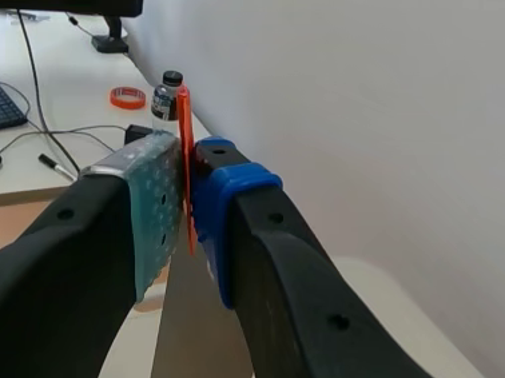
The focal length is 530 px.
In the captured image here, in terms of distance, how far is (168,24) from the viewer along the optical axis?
146.7cm

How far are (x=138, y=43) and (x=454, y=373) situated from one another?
56.16 inches

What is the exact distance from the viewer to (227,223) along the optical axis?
107 millimetres

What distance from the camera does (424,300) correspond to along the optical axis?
82.1cm

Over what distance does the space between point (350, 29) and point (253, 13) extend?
12.15 inches

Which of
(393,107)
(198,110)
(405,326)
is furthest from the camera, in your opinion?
(198,110)

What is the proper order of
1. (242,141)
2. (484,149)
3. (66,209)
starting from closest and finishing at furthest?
(66,209) < (484,149) < (242,141)

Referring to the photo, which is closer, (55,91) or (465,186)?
(465,186)

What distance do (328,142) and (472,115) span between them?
30.0cm

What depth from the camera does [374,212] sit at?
2.897 ft

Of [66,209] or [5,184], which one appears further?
[5,184]

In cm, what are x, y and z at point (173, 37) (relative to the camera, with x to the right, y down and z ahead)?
(-22.6, -42.9, 145.2)

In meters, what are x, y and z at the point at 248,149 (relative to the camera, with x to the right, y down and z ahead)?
(-0.008, -0.092, 1.189)

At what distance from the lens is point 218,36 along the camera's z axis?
1233 mm

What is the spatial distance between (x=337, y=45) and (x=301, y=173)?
0.869 feet

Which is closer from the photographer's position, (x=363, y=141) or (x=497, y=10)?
(x=497, y=10)

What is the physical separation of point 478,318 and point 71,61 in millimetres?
1224

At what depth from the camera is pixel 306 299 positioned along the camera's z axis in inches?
2.82

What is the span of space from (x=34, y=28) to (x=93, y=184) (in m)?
1.72

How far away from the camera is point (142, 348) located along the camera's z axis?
51.5 centimetres

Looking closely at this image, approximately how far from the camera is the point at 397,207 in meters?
0.84

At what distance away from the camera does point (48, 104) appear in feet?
4.08

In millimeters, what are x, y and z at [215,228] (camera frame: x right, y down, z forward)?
(-8, 8, 108)
